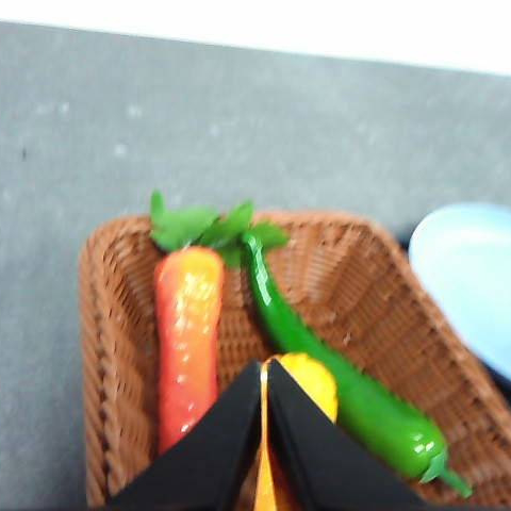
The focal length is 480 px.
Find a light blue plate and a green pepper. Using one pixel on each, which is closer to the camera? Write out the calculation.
Light blue plate: pixel (510, 279), depth: about 42.9 cm
Green pepper: pixel (388, 425), depth: about 25.5 cm
Comparison: 25.5 < 42.9
Closer to the camera: green pepper
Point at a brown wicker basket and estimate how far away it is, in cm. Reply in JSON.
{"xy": [345, 274], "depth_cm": 34.3}
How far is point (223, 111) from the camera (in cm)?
54.8
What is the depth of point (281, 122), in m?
0.557
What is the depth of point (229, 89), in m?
0.592
